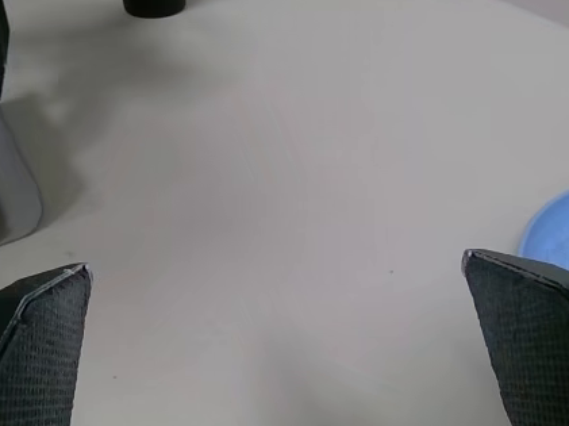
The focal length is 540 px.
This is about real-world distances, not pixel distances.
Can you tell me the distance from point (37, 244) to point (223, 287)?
0.108 meters

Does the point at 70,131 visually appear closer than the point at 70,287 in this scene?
No

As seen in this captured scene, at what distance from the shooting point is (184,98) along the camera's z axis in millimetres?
393

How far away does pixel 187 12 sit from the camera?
1.687 feet

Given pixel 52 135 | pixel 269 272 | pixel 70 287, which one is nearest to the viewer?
pixel 70 287

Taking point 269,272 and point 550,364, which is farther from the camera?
point 269,272

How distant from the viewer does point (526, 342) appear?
0.085 metres

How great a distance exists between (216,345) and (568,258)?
0.576ft

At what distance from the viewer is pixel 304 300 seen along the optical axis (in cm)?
25.4

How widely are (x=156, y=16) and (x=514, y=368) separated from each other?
48.5 cm

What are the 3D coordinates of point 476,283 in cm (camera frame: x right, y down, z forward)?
(3.5, 1.3, 10.2)

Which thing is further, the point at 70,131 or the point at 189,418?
the point at 70,131

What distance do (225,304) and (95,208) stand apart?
105 mm

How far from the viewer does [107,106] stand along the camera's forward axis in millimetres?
382

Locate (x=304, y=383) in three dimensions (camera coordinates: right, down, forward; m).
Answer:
(0.008, 0.071, 0.220)

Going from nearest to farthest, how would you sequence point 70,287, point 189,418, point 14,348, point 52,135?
point 14,348
point 70,287
point 189,418
point 52,135

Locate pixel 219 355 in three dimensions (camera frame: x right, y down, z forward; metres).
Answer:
(-0.028, 0.062, 0.229)

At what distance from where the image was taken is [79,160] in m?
0.331

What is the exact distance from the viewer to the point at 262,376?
8.74 inches

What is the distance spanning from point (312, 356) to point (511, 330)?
149 mm

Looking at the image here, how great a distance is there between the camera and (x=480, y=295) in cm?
10.1

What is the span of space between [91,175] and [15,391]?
0.906ft

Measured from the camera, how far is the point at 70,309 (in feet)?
0.284
